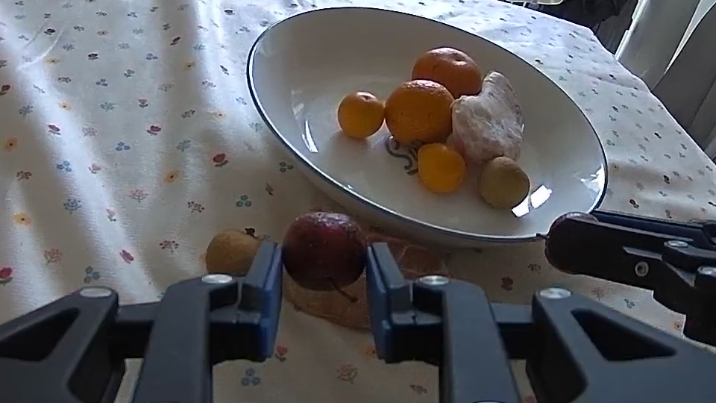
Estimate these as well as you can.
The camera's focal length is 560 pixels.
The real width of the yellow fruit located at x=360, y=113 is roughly 1 inch.
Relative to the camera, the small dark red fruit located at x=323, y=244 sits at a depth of 6 inches.
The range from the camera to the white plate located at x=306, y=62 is 13 inches.
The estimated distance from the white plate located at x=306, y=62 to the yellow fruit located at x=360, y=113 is 2 inches.
